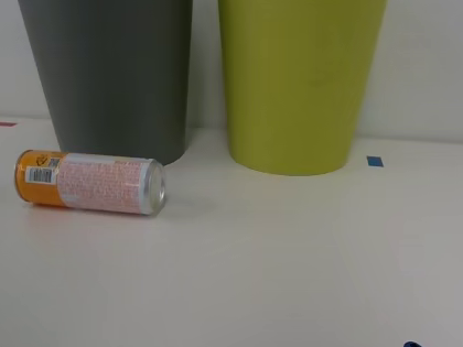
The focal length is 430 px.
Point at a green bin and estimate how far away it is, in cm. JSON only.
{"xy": [301, 58], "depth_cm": 44.3}
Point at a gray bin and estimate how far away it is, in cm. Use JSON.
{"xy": [106, 46], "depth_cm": 42.9}
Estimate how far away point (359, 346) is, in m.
0.275
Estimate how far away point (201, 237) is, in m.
0.386
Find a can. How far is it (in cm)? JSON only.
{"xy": [89, 181], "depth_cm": 39.3}
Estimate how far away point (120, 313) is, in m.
0.296
